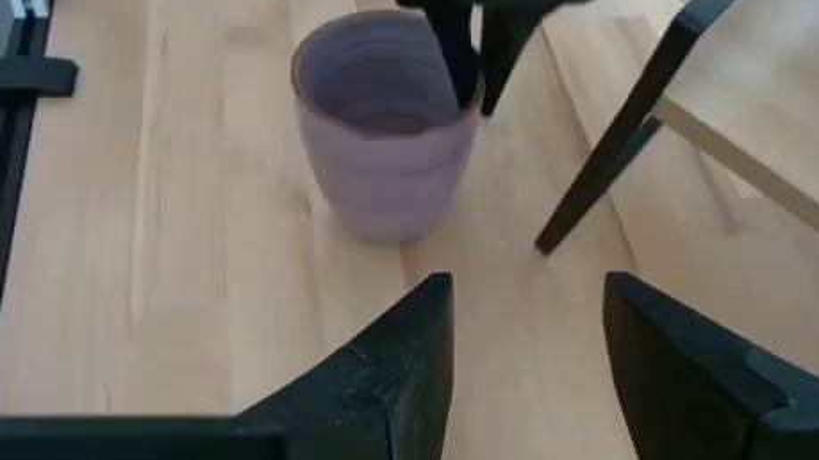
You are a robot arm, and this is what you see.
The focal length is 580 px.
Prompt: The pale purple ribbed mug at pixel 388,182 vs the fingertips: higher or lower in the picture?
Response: higher

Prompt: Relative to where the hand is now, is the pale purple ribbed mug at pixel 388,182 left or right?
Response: left

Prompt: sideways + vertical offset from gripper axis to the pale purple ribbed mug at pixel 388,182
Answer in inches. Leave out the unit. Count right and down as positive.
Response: (-2.2, 1.4)

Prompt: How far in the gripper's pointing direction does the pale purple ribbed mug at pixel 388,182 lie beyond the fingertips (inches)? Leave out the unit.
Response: 6.4

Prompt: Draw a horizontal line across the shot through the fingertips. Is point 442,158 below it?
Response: no

